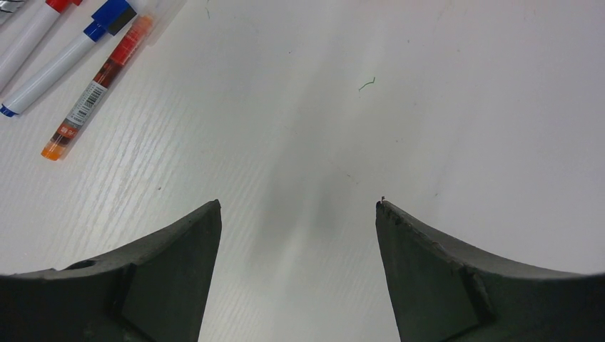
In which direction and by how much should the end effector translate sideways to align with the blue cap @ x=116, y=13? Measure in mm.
left by 115 mm

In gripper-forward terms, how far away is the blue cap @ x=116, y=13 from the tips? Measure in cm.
11.9 cm

